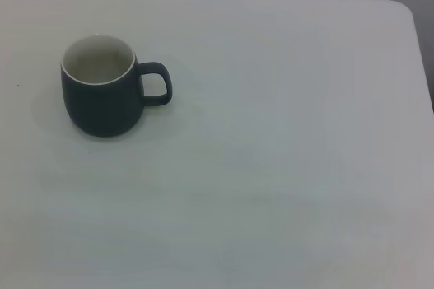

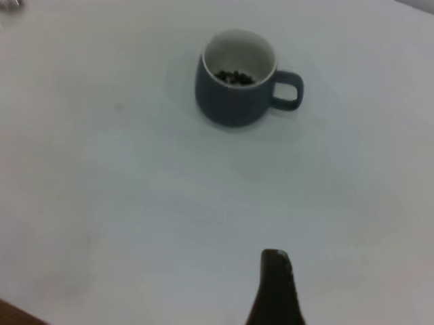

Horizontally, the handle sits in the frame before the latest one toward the left.
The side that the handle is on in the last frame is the right.
